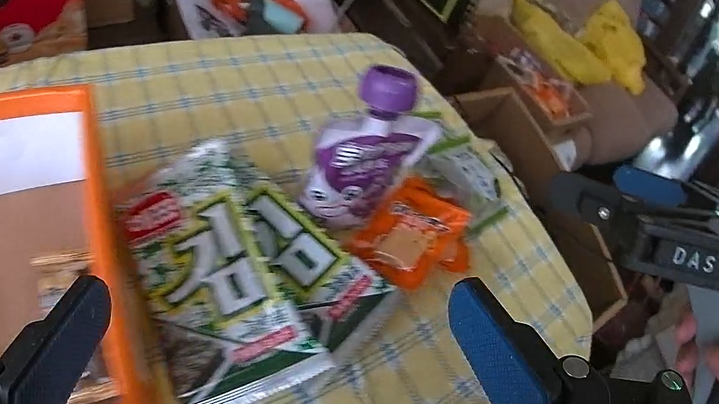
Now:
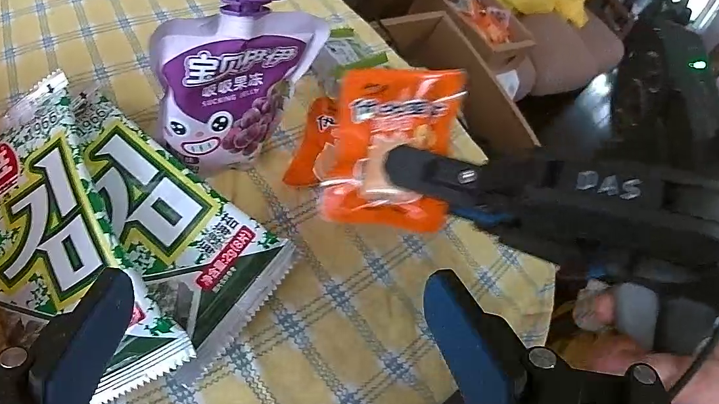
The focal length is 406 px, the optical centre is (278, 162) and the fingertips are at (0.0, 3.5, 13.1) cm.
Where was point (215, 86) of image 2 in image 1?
[353, 167]
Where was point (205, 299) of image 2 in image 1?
[334, 327]
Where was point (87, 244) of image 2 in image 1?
[251, 280]
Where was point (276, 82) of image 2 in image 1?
[393, 166]
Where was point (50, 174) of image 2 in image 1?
[214, 223]
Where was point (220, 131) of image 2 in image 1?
[350, 200]
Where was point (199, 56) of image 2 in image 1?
[348, 146]
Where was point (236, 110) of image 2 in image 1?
[364, 186]
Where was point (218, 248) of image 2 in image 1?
[344, 289]
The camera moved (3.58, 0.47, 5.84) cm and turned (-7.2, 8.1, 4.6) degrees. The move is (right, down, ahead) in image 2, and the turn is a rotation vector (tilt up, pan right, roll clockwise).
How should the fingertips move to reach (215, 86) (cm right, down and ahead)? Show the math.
Same point in image 1: (353, 167)
Lens distortion: small
Without the rotation = (353, 167) rotated by (7.2, -8.1, -4.6) degrees = (293, 112)
Parallax in x = 293 - 215 = 78 px
Pixels from centre = 293 - 278 = 15 px
Depth = (focal length * move right - pixels from centre * move ahead) / parallax = (406 * 3.58 - 15 * 5.84) / 78 = (1453.48 - 87.6) / 78 = 1365.88 / 78 = 17.5 cm
Right of the camera = (x - centre x) * depth / focal length = (215 - 278) * 17.5 / 406 = -2.7 cm
Down from the camera = (y - centre y) * depth / focal length = (86 - 162) * 17.5 / 406 = -3.3 cm
From the fingertips = (right, down, depth) - fingertips = (-2.7, -3.3, 17.5) - (0.0, 3.5, 13.1) = (-2.7, -6.8, 4.4) cm
Between the fingers? no
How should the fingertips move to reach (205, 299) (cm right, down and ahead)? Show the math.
Same point in image 1: (334, 327)
Lens distortion: too large to triangulate
Depth: about 15.9 cm
Right of the camera: about -3.0 cm
Down from the camera: about 5.7 cm
From the fingertips = (right, down, depth) - fingertips = (-3.0, 5.7, 15.9) - (0.0, 3.5, 13.1) = (-3.0, 2.2, 2.8) cm
Between the fingers? no
